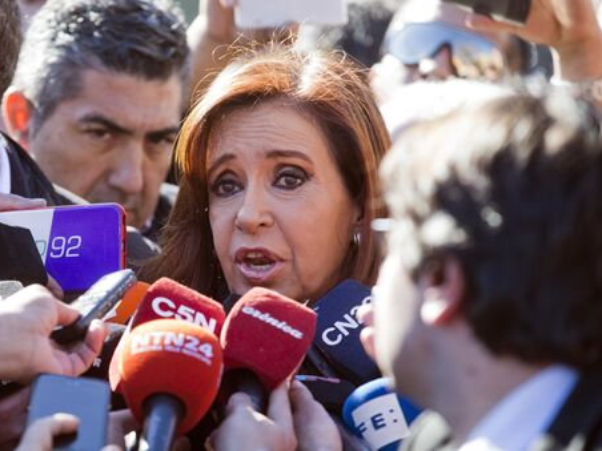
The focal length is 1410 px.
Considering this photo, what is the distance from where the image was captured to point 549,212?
68.8 inches

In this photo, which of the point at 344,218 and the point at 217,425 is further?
the point at 344,218

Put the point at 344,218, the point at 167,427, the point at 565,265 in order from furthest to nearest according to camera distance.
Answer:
the point at 344,218, the point at 167,427, the point at 565,265

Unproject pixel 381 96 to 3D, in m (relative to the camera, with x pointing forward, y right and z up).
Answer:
(4.95, 0.28, 0.45)

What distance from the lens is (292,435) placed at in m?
2.40

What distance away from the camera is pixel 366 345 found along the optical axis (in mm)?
2191

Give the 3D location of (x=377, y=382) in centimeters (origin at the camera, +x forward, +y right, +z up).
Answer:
(254, 14, -28)

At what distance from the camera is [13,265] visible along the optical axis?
117 inches

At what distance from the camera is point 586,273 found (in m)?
1.74

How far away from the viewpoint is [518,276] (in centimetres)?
175

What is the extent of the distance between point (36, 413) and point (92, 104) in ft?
9.63

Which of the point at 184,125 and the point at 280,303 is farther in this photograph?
the point at 184,125

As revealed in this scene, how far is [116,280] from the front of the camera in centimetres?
251

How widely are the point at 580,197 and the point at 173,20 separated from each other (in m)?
3.44

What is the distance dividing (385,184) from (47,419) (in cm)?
61

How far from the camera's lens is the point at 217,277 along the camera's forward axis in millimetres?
3474

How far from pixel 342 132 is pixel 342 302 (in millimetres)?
556

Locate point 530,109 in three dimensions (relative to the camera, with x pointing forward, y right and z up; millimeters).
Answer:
(1835, 297, 150)

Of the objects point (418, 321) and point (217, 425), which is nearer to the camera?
point (418, 321)

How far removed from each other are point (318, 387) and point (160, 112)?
2399 millimetres

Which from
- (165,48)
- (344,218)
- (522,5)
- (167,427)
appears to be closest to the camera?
(167,427)

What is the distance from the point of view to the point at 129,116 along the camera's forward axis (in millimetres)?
4929

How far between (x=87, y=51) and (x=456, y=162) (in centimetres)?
329
